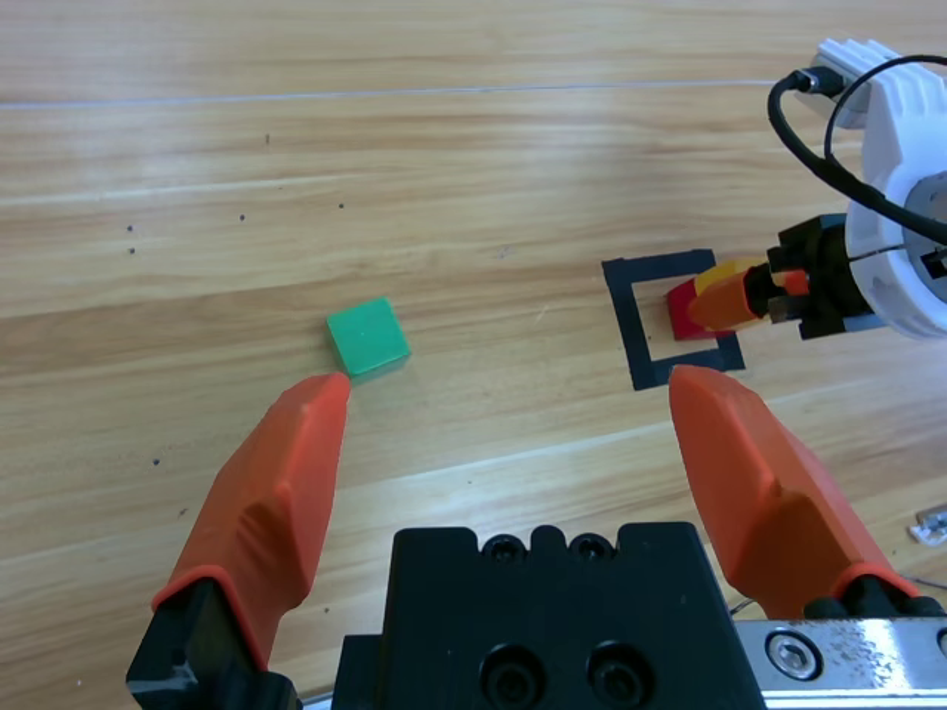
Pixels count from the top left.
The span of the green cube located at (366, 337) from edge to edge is 1.7 inches.
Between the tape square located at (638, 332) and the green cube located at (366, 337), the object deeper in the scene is the tape square.
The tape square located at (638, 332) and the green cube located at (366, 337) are 8.3 inches apart.
